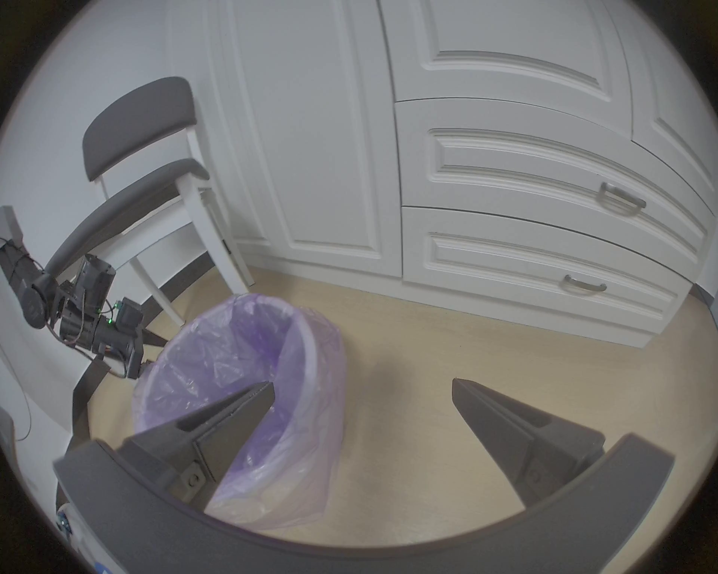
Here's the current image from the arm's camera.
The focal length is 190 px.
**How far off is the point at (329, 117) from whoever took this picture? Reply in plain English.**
In this image, the depth of the point at (329, 117) is roughly 28.6 cm.

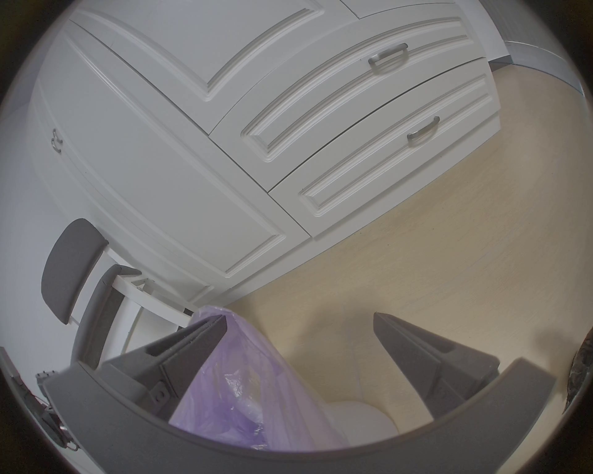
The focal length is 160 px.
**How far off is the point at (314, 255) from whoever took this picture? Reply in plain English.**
In this image, the depth of the point at (314, 255) is roughly 52.7 cm.

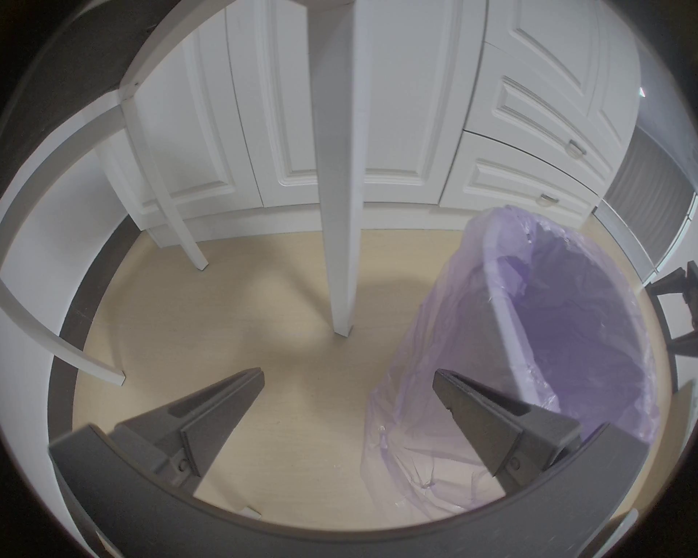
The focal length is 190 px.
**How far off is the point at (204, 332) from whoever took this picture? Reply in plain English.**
In this image, the depth of the point at (204, 332) is roughly 29.4 cm.

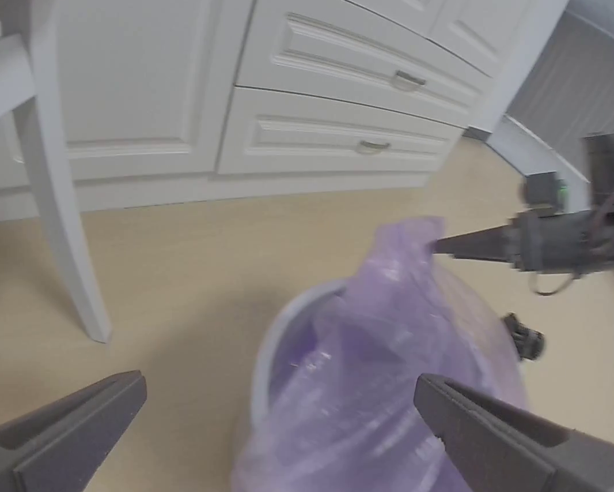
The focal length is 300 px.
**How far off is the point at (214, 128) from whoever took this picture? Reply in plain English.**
In this image, the depth of the point at (214, 128) is roughly 48.4 cm.

